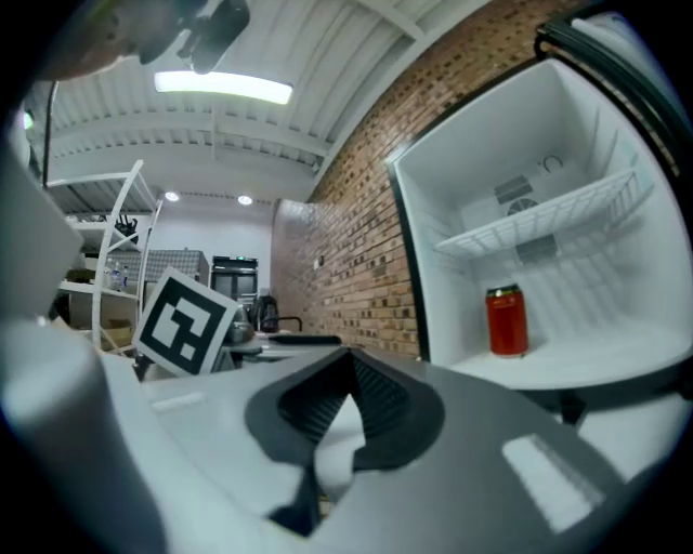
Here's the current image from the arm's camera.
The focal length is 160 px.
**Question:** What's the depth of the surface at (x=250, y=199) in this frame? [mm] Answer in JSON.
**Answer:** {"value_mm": 5299}

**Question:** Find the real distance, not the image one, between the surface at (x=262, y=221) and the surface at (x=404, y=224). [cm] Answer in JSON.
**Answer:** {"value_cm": 637.0}

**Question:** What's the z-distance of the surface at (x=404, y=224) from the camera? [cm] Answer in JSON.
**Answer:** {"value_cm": 28.3}

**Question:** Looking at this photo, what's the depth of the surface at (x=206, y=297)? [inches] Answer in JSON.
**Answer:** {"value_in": 3.5}

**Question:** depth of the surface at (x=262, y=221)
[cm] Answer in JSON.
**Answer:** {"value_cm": 551.3}

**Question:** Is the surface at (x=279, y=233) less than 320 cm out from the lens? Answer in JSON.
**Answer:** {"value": false}

